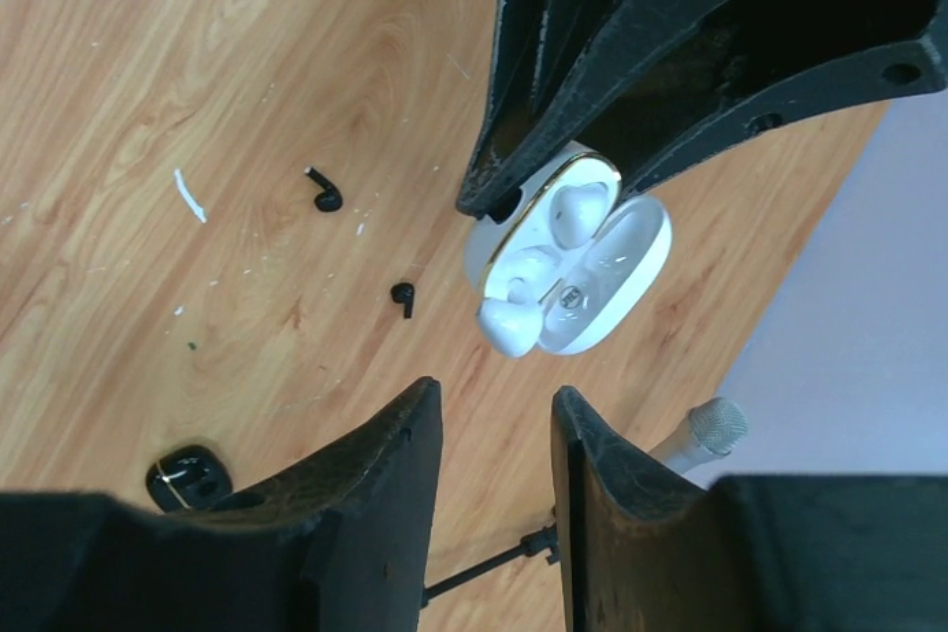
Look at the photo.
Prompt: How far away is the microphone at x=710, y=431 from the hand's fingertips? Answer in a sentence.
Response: Measured from the fingertips, the microphone at x=710, y=431 is 38.7 cm away.

